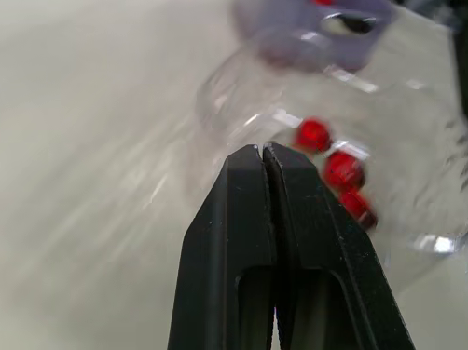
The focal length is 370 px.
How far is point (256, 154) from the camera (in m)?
0.086
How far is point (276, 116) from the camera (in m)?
0.319
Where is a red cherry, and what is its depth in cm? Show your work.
Position in the image: (312, 137)
Edges: (295, 135), (329, 135)
Size in pixels = 329 - 295 = 34 px
True size ≈ 2.6 cm
Depth = focal length · true size / size in pixels = 370 · 2.6 / 34 = 28.3 cm
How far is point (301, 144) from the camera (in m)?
0.292
